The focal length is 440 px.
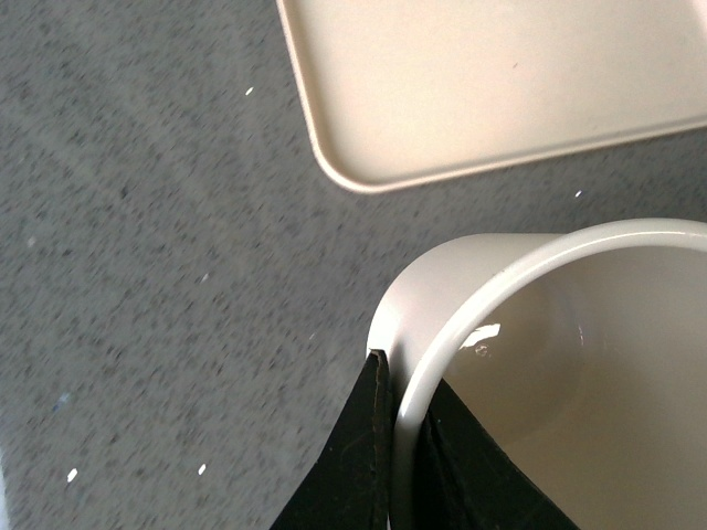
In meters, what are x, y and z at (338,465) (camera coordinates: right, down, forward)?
(-0.002, 0.029, 0.065)

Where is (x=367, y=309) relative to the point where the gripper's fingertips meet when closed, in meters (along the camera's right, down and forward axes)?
(0.000, 0.000, 0.147)

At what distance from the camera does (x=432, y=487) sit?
0.068 metres

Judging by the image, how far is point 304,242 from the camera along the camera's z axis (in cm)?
25.1

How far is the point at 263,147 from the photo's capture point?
0.261 m

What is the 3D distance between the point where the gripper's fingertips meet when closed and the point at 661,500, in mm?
90

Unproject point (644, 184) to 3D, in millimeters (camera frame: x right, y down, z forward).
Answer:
(190, -56, 284)

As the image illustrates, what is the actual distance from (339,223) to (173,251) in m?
0.093

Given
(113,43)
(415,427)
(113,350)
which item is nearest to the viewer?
(415,427)

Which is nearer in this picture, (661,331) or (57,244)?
(661,331)

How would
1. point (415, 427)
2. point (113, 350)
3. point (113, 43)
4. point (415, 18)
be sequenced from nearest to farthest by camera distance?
point (415, 427) → point (113, 350) → point (113, 43) → point (415, 18)

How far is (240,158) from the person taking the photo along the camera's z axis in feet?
0.845

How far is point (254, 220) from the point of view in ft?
0.823

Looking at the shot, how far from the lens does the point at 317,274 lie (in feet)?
0.816

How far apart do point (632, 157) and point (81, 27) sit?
35.7 cm

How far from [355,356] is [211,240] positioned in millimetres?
103

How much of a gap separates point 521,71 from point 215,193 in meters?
0.213

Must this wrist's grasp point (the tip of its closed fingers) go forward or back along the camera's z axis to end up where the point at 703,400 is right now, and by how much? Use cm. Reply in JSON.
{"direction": "forward", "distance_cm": 2.0}

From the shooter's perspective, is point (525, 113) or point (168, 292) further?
point (525, 113)

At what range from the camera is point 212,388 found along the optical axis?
0.231m

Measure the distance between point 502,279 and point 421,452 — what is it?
0.032 m

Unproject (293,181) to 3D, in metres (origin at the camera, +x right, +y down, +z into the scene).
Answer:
(-0.035, -0.053, 0.258)

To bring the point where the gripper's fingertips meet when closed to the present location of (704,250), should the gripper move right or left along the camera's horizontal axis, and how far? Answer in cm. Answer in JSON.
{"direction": "right", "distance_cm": 5.0}

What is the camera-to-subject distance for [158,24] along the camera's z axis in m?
0.271

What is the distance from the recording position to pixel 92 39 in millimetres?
265

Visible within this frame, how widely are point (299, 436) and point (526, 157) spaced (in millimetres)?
212

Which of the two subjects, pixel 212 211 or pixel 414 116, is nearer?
pixel 212 211
